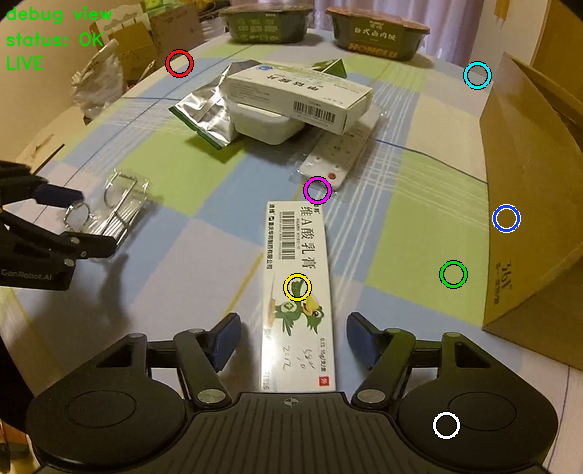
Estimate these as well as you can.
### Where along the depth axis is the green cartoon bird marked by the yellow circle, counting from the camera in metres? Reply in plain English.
The green cartoon bird marked by the yellow circle sits about 0.169 meters away.

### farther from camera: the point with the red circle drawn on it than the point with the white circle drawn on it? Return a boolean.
true

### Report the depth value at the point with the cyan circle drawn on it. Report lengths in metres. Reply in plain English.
0.418 meters, roughly.

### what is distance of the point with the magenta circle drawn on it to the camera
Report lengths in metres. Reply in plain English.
0.225 meters, roughly.

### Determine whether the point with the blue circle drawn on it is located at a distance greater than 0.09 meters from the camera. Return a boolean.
true

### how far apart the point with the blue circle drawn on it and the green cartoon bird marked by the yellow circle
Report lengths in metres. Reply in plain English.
Approximately 0.178 meters.

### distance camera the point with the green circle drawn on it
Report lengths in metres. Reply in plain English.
About 0.180 meters.

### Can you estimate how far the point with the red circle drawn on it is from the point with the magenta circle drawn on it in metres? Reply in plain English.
Looks like 0.447 meters.

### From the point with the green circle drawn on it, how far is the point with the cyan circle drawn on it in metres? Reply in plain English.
Estimated: 0.579 meters.

